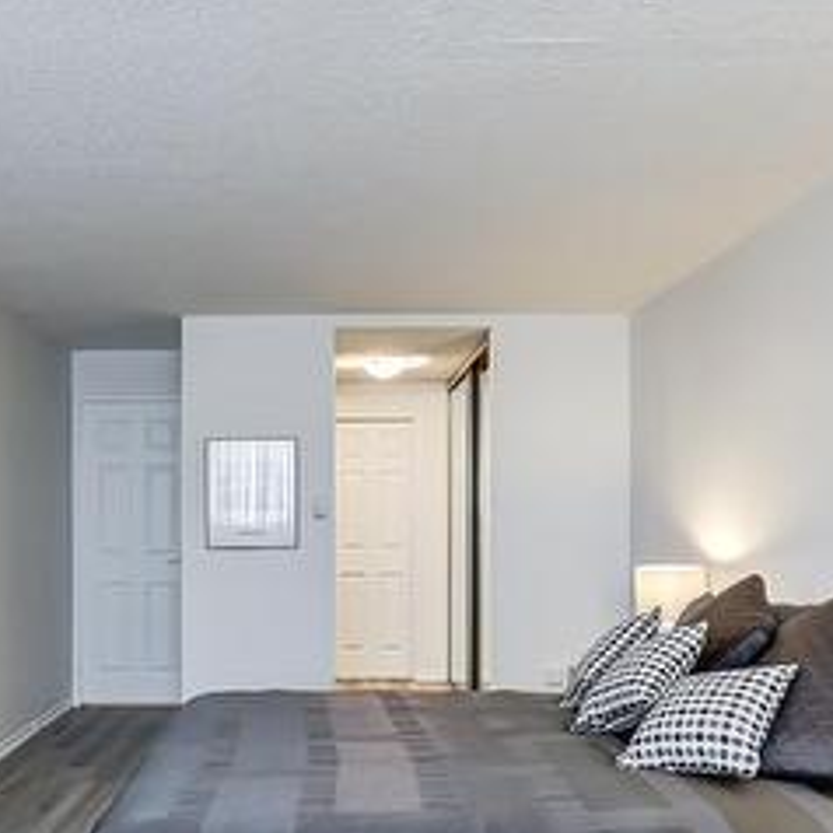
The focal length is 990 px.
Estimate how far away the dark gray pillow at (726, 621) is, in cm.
265.4
